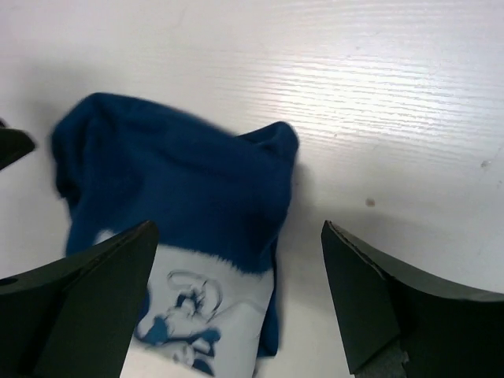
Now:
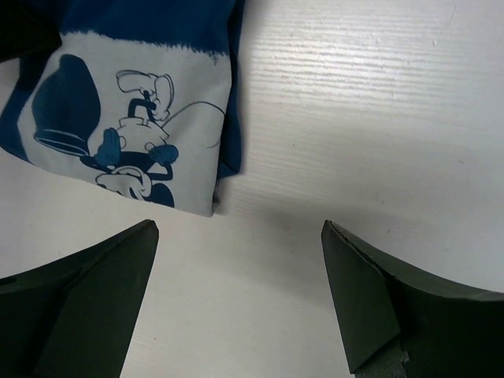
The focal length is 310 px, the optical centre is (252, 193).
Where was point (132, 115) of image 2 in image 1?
[180, 304]
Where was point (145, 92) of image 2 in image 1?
[194, 289]
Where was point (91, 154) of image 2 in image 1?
[142, 333]
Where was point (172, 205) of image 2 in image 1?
[214, 375]
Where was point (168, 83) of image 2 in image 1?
[216, 289]
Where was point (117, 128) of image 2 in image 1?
[166, 316]
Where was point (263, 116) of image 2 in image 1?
[301, 308]
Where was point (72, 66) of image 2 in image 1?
hidden
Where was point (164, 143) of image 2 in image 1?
[208, 329]
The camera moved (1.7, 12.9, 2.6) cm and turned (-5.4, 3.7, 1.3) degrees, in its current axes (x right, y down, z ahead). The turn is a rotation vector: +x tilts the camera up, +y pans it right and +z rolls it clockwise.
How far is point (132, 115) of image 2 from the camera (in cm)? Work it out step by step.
Match in image 1: (180, 304)
Lens distortion: small
With the camera's turn undone = (180, 304) rotated by (5.4, -3.7, -1.3) degrees = (163, 275)
Shift in y = 275 - 115 = 160 px
Pixels from centre = 275 - 193 = 82 px
Depth = (focal length · move down - pixels from centre · move ahead) / shift = (310 · 12.9 - 82 · 2.6) / 160 = (3999 - 213.2) / 160 = 3785.8 / 160 = 23.7 cm
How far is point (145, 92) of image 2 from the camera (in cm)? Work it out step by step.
Match in image 1: (194, 289)
Lens distortion: small
With the camera's turn undone = (194, 289) rotated by (5.4, -3.7, -1.3) degrees = (177, 260)
Shift in y = 260 - 92 = 168 px
Pixels from centre = 260 - 193 = 67 px
Depth = (focal length · move down - pixels from centre · move ahead) / shift = (310 · 12.9 - 67 · 2.6) / 168 = (3999 - 174.2) / 168 = 3824.8 / 168 = 22.8 cm
